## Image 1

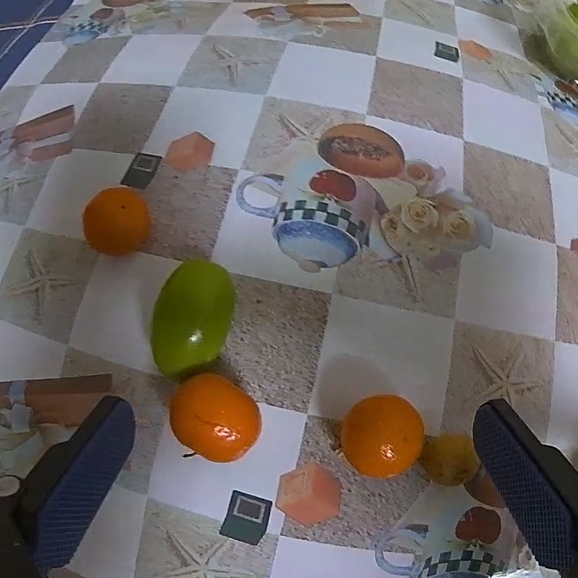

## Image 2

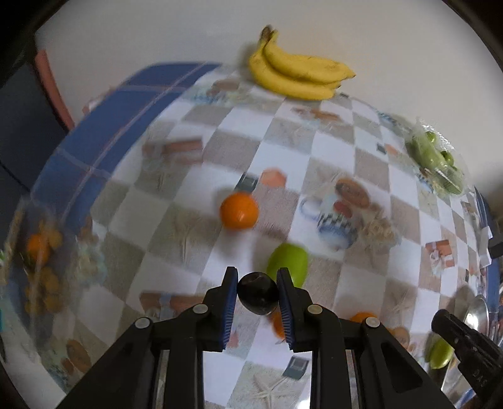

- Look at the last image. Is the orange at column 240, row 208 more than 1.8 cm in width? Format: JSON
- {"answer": true}
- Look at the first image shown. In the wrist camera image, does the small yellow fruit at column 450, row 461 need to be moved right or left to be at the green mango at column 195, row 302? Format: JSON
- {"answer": "left"}
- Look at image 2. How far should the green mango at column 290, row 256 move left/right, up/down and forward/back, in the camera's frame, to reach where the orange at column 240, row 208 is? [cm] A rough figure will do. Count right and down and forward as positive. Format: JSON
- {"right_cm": -4, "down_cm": -4, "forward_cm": 2}
